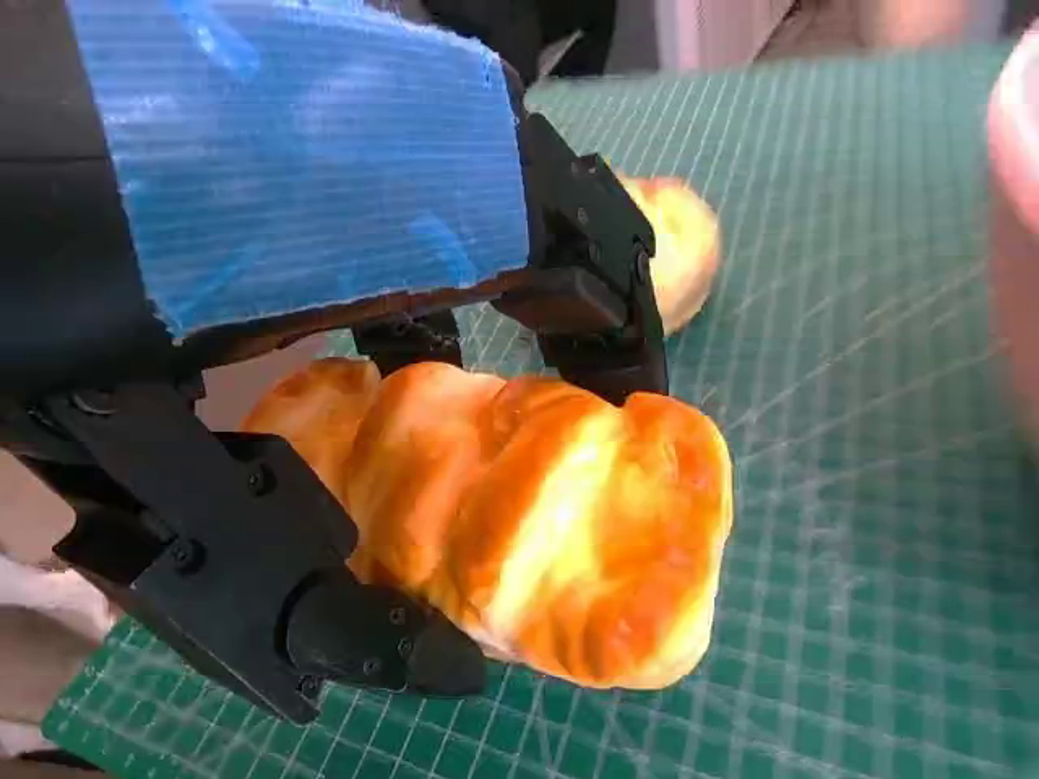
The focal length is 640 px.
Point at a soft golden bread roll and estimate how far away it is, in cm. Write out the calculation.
Pixel: (684, 266)
Endpoints: (661, 178), (700, 309)
Size in the image = √((700 − 661)² + (309 − 178)²) = 137 px
Real size ≈ 4.8 cm
Depth = focal length × real size / size in the image = 640 × 4.8 / 137 = 22.4 cm
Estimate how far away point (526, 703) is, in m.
0.158
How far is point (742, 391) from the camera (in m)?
0.208
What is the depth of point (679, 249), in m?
0.214
